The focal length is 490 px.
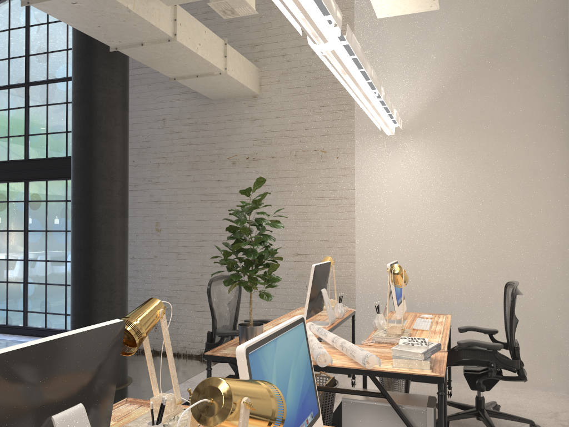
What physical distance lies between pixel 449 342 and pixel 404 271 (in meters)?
1.29

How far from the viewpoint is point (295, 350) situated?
1.50 m

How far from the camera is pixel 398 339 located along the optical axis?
323 cm

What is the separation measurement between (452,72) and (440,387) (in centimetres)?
339

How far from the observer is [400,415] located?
9.22ft

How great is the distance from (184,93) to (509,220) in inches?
151

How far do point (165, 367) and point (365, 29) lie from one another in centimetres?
418

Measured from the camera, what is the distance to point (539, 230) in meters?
4.56

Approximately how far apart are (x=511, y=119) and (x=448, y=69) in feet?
2.55

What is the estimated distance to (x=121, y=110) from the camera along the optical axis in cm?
474

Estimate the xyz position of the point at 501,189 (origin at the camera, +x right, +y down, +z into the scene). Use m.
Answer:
(2.06, -0.30, 4.68)

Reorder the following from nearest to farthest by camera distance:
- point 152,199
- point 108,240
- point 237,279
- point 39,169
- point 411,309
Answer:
point 237,279 → point 108,240 → point 411,309 → point 152,199 → point 39,169

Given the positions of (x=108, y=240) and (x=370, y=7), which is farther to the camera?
(x=370, y=7)

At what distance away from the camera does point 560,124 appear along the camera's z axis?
4.52m

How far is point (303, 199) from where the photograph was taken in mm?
5346

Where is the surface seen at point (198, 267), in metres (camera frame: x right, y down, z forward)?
(-1.01, 0.55, 5.77)

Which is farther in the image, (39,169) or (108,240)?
(39,169)

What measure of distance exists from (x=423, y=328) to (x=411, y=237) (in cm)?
147

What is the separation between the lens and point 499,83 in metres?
4.70

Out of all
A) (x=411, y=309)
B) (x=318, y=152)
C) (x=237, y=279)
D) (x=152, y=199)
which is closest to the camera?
(x=237, y=279)

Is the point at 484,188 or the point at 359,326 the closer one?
the point at 484,188

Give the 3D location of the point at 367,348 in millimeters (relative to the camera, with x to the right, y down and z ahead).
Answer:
(514, 796, 3072)

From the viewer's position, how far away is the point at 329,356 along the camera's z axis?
2.72m
